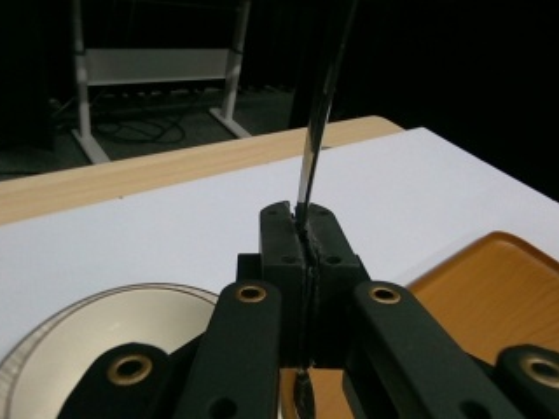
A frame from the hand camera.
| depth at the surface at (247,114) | 219.4 cm |
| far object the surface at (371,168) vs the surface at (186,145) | the surface at (186,145) |
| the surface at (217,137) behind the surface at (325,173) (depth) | 136.3 cm |
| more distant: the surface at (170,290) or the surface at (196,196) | the surface at (196,196) |
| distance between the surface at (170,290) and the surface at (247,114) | 206.6 cm |
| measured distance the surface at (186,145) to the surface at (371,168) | 134.3 cm |
